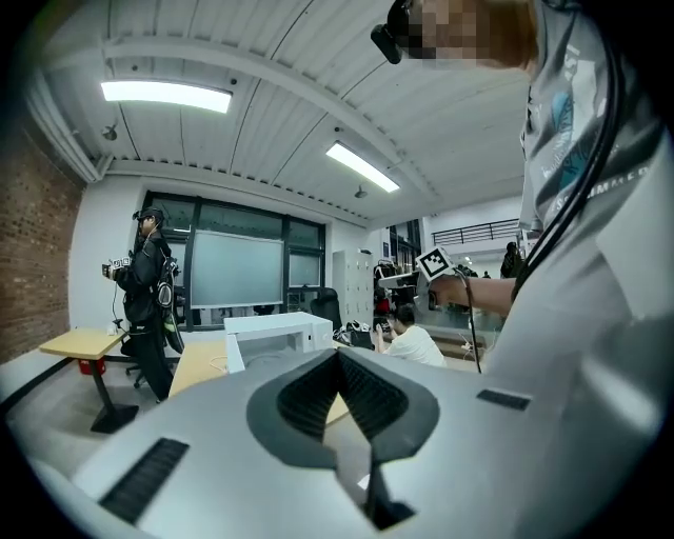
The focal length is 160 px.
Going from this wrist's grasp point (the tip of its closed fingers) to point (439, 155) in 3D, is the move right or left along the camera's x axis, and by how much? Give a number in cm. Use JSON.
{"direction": "right", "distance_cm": 143.2}

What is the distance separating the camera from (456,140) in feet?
4.572

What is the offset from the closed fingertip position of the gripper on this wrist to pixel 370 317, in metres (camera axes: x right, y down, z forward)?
(0.751, 1.063, 3.460)

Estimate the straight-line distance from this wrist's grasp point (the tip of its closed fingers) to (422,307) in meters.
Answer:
0.327

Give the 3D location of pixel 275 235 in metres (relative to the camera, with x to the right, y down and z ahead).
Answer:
(-1.281, -0.709, 3.110)

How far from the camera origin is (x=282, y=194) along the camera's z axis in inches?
107.38

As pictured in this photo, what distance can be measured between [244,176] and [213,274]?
1.721 metres

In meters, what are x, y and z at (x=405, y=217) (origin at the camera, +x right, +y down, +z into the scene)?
(1.622, -1.243, 3.498)

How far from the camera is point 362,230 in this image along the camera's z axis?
13.981ft

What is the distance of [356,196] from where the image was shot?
7.666ft

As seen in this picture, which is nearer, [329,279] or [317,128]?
[317,128]

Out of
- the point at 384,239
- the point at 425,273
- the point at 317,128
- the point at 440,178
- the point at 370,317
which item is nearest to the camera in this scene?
the point at 425,273

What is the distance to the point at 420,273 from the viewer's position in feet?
1.148

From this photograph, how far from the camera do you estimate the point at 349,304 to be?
319.3 centimetres

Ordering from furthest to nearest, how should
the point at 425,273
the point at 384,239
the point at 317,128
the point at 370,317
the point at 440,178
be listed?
the point at 384,239 → the point at 370,317 → the point at 440,178 → the point at 317,128 → the point at 425,273

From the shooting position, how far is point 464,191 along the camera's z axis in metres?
2.416

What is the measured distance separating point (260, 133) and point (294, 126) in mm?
419

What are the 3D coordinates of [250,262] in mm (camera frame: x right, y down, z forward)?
(-1611, -128, 2709)

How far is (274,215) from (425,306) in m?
3.342

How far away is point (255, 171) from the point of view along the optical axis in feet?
6.944

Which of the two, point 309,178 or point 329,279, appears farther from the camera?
point 329,279

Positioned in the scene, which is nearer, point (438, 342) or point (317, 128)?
point (317, 128)

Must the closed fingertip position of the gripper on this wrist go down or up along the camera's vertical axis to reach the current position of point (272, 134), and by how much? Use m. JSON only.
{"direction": "up", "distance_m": 1.668}

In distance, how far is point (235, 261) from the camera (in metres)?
2.529

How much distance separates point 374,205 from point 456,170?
1.855m

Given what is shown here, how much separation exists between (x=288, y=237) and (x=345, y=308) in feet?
6.264

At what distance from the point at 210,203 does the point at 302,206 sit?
1.736 m
